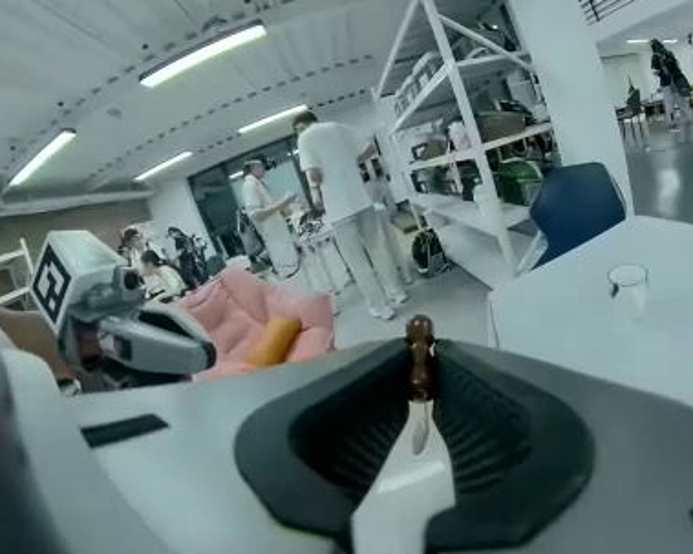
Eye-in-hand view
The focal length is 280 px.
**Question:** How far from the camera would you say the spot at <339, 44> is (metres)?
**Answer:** 3.06 m

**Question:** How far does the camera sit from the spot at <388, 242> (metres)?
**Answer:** 2.31 m

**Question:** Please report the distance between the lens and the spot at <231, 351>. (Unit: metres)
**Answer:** 1.49 m

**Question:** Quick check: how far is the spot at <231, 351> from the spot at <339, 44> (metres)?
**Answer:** 3.88 m

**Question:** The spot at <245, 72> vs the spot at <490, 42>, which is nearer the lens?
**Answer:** The spot at <490, 42>

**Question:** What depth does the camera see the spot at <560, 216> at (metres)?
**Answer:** 0.99 m

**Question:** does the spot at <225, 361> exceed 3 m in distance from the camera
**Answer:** No

